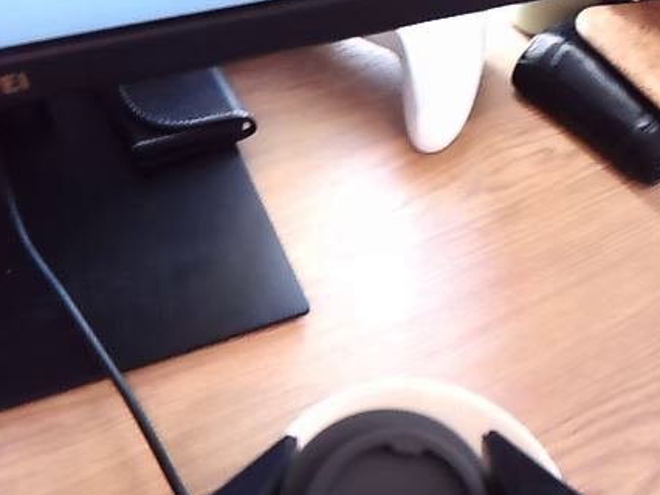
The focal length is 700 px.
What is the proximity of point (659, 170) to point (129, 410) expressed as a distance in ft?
0.894

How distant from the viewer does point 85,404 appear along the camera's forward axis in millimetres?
277

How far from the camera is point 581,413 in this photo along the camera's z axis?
0.911ft

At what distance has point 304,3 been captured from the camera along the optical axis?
0.766ft

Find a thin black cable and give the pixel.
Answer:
(93, 342)

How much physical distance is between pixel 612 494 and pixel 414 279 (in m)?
0.121

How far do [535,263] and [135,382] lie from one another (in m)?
0.185

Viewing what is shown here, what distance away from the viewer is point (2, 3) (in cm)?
20.4

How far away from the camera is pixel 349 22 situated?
0.245 m

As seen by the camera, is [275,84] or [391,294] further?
[275,84]

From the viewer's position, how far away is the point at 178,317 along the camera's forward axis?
0.299 m

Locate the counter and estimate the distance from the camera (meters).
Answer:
[603, 342], 0.299 meters

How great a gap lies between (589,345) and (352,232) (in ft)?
0.389

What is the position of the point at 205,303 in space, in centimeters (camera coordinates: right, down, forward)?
(-5.4, 2.4, 30.3)

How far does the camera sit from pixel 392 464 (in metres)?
0.096

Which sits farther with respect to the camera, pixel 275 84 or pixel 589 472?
pixel 275 84

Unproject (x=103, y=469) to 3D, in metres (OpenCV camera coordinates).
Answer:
(-0.084, 0.083, 0.261)

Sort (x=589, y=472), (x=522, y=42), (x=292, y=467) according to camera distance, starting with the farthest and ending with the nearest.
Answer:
(x=522, y=42)
(x=589, y=472)
(x=292, y=467)

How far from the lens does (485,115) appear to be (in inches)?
15.30
